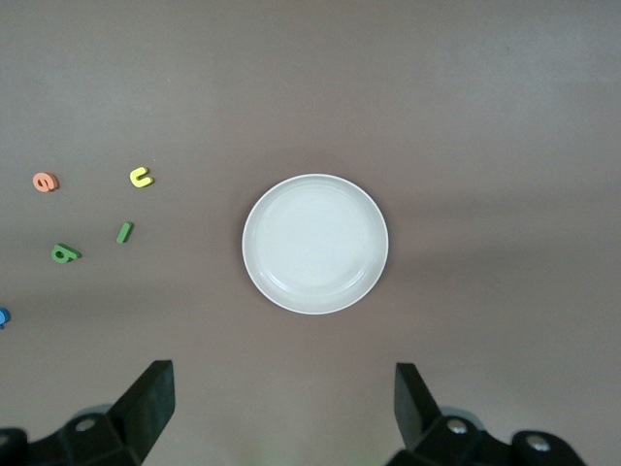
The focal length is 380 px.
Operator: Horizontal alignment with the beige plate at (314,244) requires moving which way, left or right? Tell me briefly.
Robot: Compared with the jaws, the beige plate at (314,244) is off to the right.
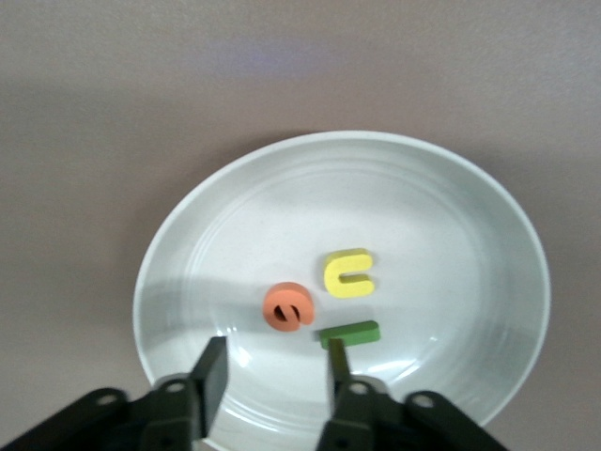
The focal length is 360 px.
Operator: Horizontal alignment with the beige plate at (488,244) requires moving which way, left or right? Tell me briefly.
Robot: Compared with the jaws, the beige plate at (488,244) is off to the right.
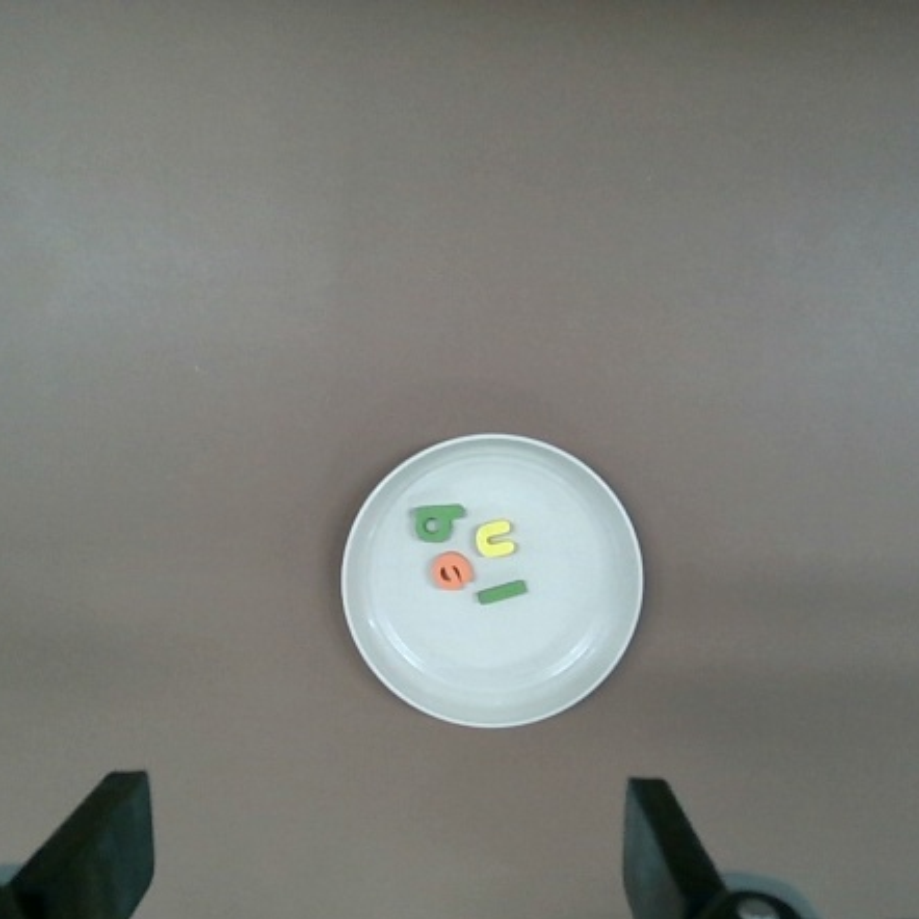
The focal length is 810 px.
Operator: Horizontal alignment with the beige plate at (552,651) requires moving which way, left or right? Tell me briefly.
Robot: Compared with the jaws, the beige plate at (552,651) is off to the right.
